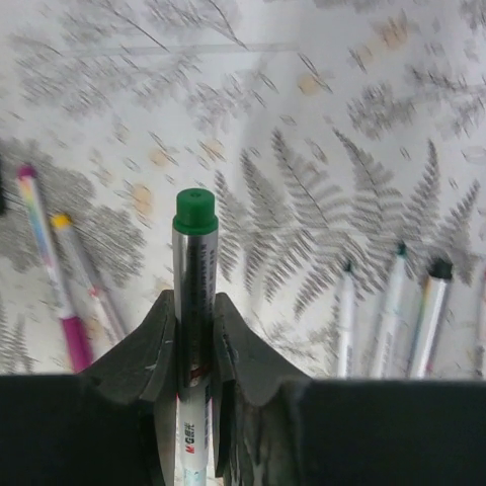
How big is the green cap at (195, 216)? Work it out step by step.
Real size: about 1.1 cm
Endpoints: (195, 188), (195, 235)
Size in pixels = 235 - 188 = 47 px
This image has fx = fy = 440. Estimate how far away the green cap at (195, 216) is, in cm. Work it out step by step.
Depth = focal length * real size / size in pixels = 440 * 1.1 / 47 = 10.3 cm
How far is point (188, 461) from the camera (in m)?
0.145
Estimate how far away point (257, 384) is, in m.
0.073
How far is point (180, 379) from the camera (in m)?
0.128
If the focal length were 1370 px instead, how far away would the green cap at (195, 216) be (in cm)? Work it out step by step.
Depth = focal length * real size / size in pixels = 1370 * 1.1 / 47 = 32.1 cm
